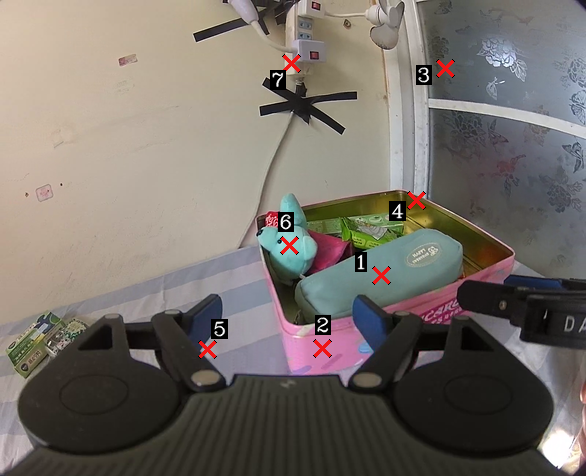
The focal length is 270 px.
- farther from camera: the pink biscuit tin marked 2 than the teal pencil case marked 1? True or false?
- False
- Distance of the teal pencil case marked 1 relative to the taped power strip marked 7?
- About 377 mm
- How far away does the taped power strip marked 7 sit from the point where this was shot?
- About 411 mm
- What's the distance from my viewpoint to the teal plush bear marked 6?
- About 344 mm
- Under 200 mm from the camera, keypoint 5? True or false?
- False
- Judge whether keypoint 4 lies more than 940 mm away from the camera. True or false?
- False
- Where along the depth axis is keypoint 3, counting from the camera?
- About 440 mm
